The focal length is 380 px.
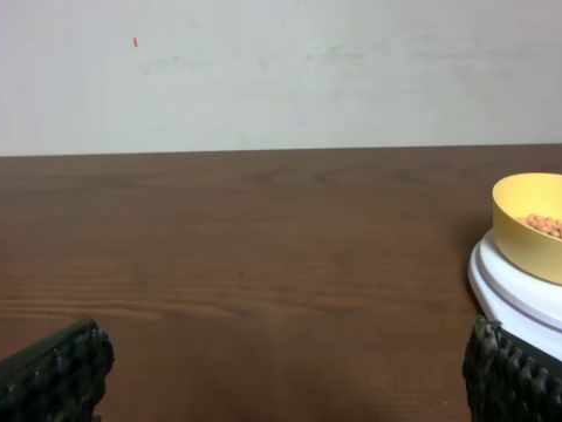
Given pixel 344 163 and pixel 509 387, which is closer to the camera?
pixel 509 387

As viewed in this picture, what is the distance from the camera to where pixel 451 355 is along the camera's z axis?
281mm

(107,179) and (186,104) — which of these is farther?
(186,104)

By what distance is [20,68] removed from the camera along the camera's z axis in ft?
1.835

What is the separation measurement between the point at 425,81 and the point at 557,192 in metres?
0.287

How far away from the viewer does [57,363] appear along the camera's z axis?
3.19 inches

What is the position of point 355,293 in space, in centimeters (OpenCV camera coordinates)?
(6.6, 7.4, 33.8)

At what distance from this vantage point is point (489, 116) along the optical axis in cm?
58.8

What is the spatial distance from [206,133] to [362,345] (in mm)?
426

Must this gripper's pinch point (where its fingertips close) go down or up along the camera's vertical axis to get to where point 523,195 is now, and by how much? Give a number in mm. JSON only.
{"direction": "up", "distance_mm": 48}

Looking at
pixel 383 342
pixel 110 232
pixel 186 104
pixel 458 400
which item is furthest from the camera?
pixel 186 104

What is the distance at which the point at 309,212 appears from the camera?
1.491ft

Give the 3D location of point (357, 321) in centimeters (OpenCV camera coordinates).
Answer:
(6.3, 9.1, 31.2)

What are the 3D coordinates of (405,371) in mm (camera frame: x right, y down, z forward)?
(90, 116, 272)

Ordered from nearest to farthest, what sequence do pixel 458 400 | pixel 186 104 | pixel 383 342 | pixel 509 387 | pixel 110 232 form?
pixel 509 387
pixel 458 400
pixel 383 342
pixel 110 232
pixel 186 104

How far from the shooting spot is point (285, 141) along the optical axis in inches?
24.08

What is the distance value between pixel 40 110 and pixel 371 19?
1.681ft

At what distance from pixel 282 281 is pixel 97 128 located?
0.431 metres

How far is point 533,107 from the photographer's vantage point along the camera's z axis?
1.903 ft

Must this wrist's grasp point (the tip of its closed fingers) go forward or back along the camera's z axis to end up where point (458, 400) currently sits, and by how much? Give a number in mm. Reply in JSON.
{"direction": "forward", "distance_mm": 156}

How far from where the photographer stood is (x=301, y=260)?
0.380m

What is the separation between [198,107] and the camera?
58.3cm

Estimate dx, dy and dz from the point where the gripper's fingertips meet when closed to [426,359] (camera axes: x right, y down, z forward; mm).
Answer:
(107, 77, 184)

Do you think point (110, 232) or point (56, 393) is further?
point (110, 232)

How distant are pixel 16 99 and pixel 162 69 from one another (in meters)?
0.233

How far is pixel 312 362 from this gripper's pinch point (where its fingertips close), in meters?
0.202

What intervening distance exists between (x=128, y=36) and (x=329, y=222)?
1.256 ft
